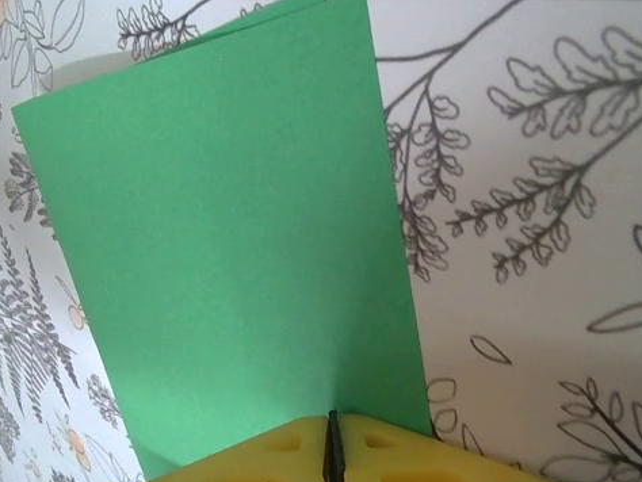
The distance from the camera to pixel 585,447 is 6.4 cm.
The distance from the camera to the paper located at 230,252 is 9.6 cm.
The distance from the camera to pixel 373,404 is 8.5 cm.
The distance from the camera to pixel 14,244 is 17.7 cm.
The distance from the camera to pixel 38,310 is 18.1 cm.
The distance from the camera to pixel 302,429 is 8.2 cm.
